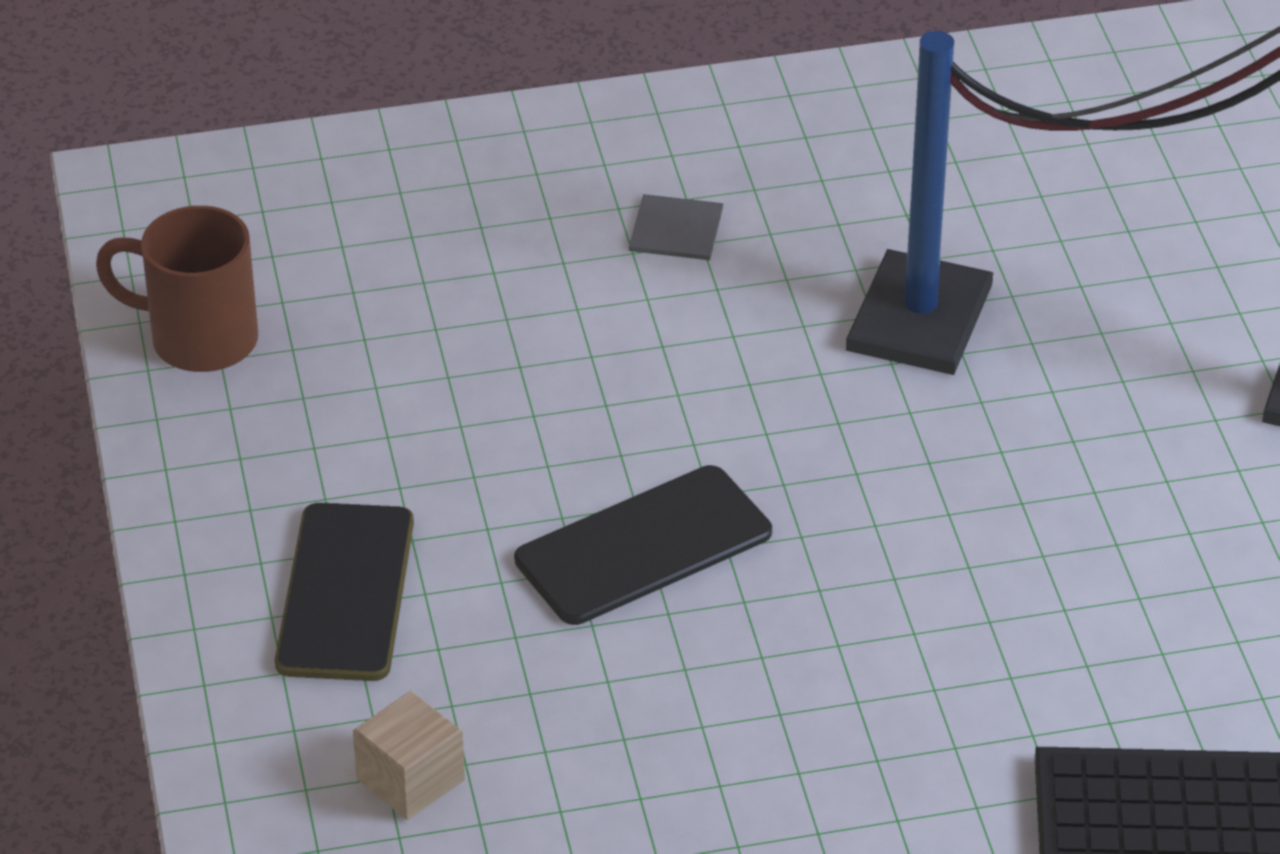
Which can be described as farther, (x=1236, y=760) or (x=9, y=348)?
(x=9, y=348)

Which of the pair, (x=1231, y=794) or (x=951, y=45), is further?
(x=951, y=45)

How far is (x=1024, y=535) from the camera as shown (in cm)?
247.7

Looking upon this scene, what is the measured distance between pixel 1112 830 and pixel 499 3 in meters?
1.765

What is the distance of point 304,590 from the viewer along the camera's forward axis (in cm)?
243.2

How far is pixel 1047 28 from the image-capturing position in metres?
2.851

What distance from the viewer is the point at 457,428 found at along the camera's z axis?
2549mm

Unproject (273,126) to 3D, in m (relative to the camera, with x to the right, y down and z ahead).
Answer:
(-0.257, -0.211, 2.772)

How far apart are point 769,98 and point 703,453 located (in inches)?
14.37

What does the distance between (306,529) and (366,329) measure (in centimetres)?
19.7

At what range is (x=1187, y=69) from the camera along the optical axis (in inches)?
110.89

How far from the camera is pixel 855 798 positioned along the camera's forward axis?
2320 mm

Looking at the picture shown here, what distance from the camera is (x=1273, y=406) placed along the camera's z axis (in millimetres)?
2541

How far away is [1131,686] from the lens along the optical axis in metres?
2.384

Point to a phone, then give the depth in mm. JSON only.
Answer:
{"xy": [345, 592], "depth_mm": 2431}

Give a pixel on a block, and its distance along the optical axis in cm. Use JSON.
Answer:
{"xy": [409, 755], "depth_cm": 228.4}

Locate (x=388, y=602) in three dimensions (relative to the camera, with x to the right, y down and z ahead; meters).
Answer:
(-0.154, 0.108, 2.425)

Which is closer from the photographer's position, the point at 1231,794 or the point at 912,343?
the point at 1231,794

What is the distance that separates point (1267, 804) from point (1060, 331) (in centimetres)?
43.6
